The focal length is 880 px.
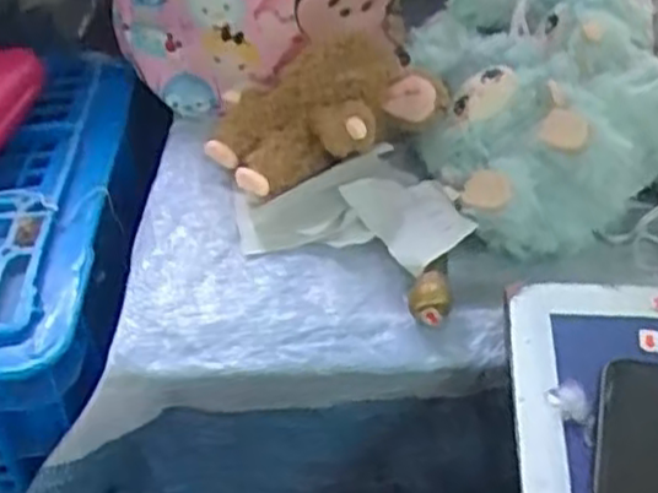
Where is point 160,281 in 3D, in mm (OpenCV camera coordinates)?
(-90, 19, 472)

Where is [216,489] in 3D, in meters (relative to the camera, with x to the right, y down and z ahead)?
(-0.064, 0.139, 0.504)

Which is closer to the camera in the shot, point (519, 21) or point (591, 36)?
point (591, 36)

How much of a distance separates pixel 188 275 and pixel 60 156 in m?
0.136

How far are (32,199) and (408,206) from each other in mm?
212

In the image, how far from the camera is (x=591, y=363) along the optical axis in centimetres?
38.4

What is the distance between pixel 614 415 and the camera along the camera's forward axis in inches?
14.11

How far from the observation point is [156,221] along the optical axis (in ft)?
1.665

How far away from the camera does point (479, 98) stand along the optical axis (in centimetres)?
50.4

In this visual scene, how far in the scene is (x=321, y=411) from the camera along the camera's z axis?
0.450 metres

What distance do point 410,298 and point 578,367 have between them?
0.093m

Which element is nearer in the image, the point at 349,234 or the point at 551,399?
the point at 551,399

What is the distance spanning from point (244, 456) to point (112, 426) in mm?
74

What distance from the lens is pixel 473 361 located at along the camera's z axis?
1.411 ft

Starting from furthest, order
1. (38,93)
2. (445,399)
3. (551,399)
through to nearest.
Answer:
(38,93)
(445,399)
(551,399)

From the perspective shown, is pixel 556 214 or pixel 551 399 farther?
pixel 556 214

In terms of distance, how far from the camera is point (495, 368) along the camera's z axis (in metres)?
0.429

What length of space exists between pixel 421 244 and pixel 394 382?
73mm

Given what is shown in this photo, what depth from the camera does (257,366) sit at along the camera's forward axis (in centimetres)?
43.6

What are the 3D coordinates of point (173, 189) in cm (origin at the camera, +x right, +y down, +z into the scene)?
(-9.2, -3.4, 52.4)

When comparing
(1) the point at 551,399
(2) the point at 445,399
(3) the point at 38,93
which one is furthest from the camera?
(3) the point at 38,93

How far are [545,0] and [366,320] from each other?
0.227m

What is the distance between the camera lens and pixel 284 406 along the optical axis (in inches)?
17.59
